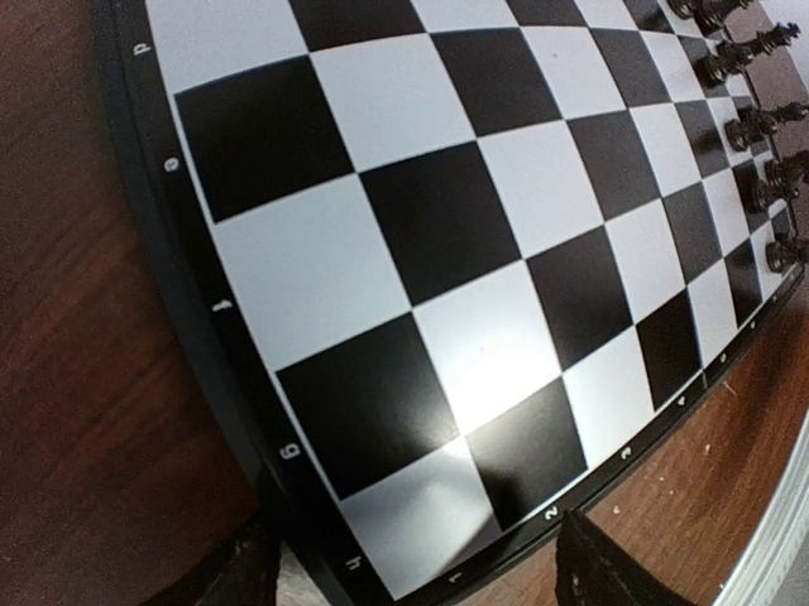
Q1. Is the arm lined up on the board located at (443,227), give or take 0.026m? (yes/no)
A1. No.

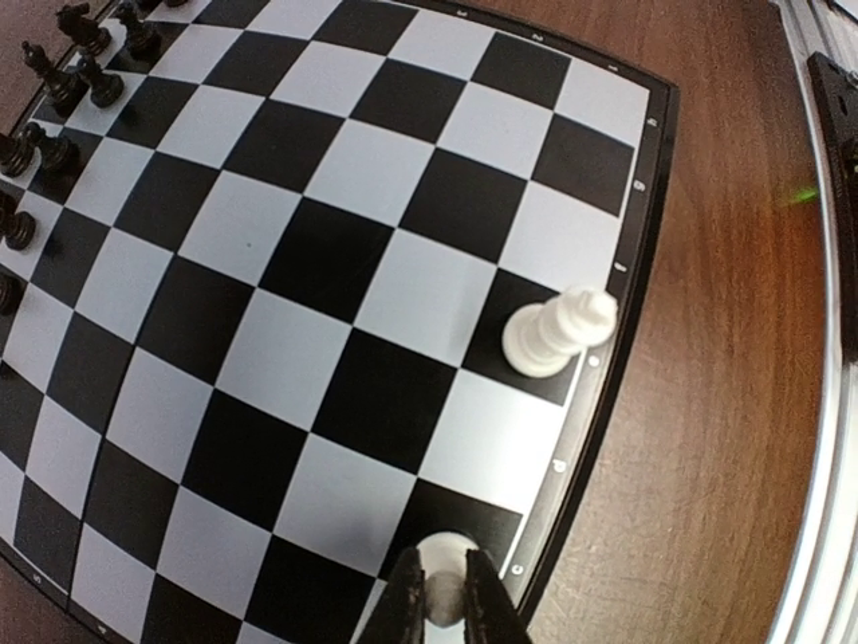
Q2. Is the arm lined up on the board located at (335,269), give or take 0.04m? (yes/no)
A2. No.

